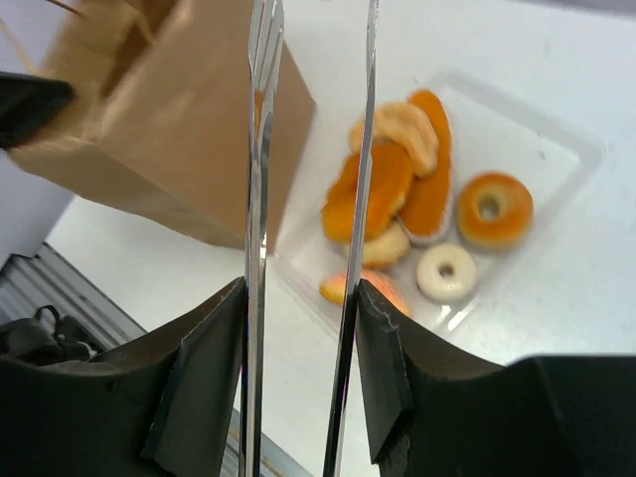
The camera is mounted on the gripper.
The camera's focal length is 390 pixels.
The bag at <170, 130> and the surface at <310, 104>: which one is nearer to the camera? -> bag at <170, 130>
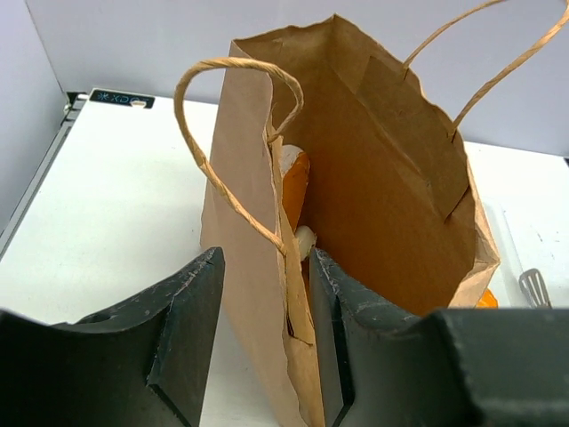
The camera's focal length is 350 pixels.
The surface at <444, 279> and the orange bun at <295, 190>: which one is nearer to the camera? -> surface at <444, 279>
